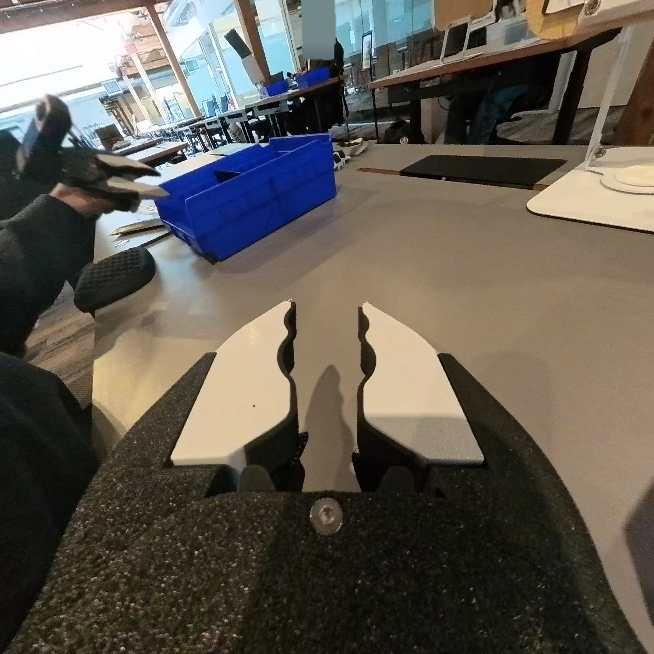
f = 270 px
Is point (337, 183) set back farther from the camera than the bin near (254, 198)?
yes
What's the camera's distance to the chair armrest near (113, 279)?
Maybe 44.7 centimetres.
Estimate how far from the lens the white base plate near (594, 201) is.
31.5 centimetres.
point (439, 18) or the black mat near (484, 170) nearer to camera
The black mat near (484, 170), by the look of it.
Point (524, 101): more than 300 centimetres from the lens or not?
no
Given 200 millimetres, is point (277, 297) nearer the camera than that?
no
